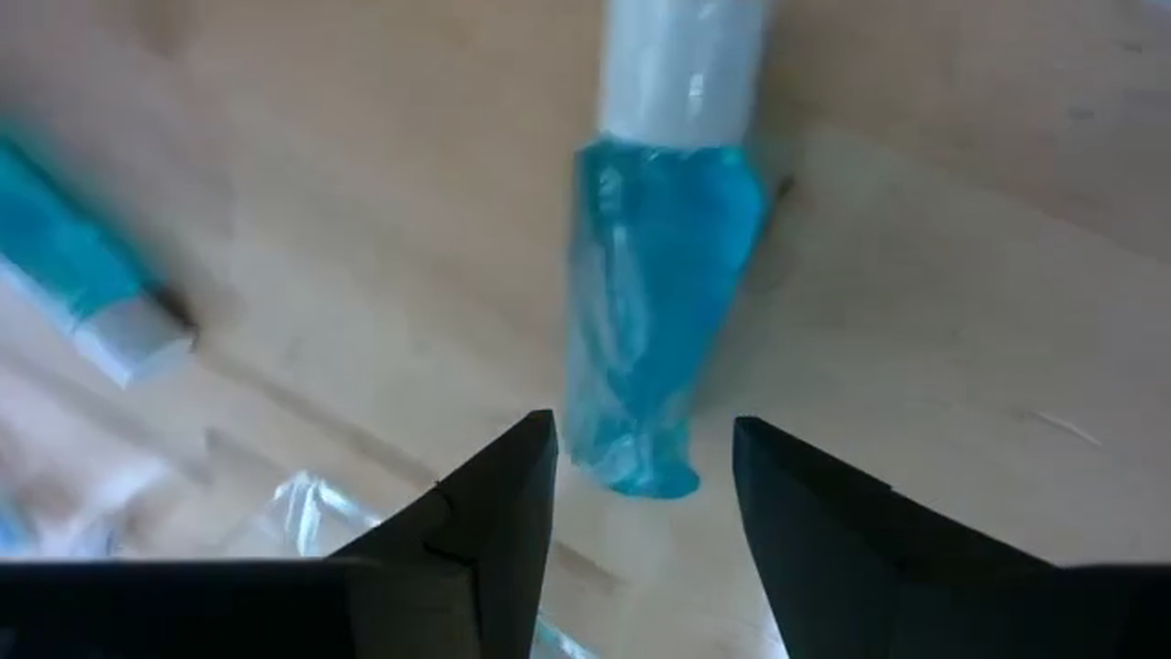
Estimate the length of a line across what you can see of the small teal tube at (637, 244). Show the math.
Real span ≈ 3.0 cm
Edge pixels: (572, 240), (751, 252)
Span in pixels = √((751 - 572)² + (252 - 240)²) = 179 px
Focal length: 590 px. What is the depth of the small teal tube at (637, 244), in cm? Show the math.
Depth = focal length × real span / span in pixels = 590 × 3.0 / 179 = 9.9 cm
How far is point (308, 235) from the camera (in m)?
0.148
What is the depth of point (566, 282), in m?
0.126
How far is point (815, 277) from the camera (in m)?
0.106
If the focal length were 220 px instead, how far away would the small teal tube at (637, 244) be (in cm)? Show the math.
Depth = focal length × real span / span in pixels = 220 × 3.0 / 179 = 3.7 cm
